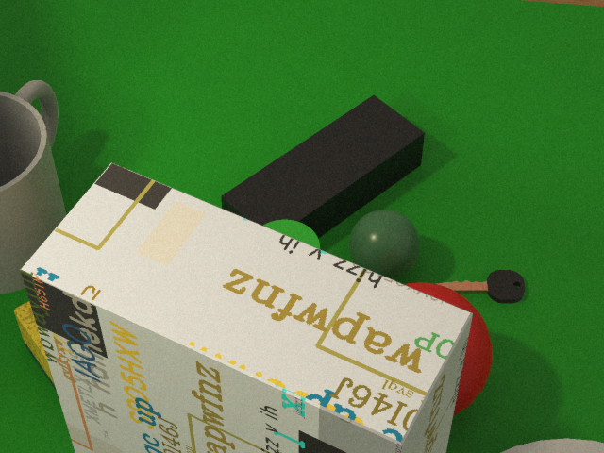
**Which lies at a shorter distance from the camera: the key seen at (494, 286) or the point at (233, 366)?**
the point at (233, 366)

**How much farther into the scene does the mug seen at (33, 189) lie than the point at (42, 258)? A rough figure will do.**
~184 mm

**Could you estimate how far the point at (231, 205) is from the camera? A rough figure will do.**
~672 mm

